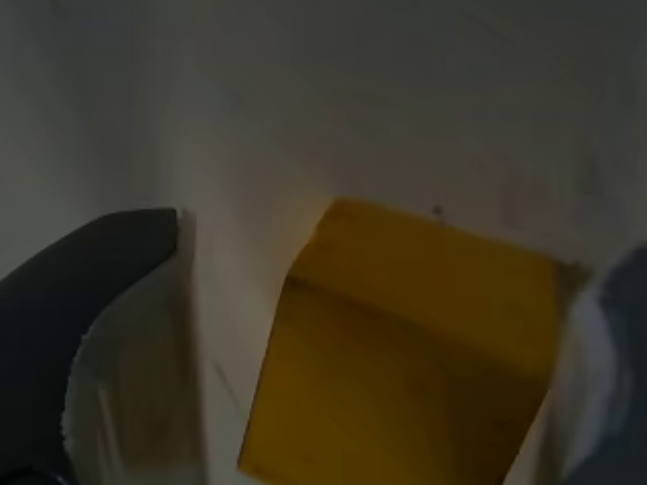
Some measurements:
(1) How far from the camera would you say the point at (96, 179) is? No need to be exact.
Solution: roughly 16 cm
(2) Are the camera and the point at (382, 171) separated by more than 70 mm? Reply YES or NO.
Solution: YES
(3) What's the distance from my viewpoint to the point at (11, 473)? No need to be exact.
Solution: roughly 7 cm
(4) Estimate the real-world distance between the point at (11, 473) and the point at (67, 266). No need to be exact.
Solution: roughly 3 cm
